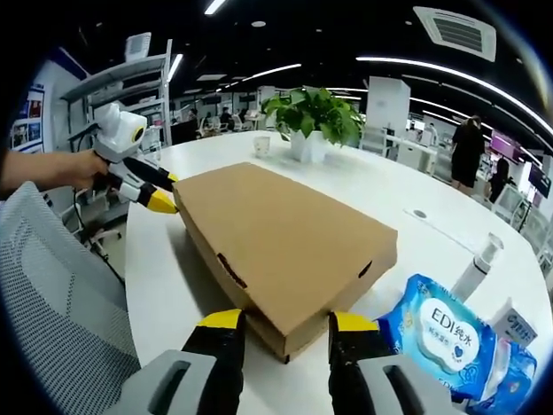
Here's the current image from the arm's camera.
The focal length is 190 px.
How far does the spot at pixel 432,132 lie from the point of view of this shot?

The distance from the camera to the spot at pixel 432,132 is 351.3 cm.

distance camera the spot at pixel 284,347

The distance between the lens and the spot at pixel 284,347 is 8.4 cm.

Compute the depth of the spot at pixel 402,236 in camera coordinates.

The spot at pixel 402,236 is at a depth of 30.3 cm.

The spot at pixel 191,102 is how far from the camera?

From where the picture was taken, the spot at pixel 191,102 is about 542.6 cm away.

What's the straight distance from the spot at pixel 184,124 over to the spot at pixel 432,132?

Straight-line distance, the spot at pixel 184,124 to the spot at pixel 432,132: 575.3 cm.

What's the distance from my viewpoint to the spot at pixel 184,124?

From the lens, the spot at pixel 184,124 is about 225.5 cm away.

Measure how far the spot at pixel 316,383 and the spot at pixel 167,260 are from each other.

The spot at pixel 316,383 and the spot at pixel 167,260 sit about 26.0 cm from each other.

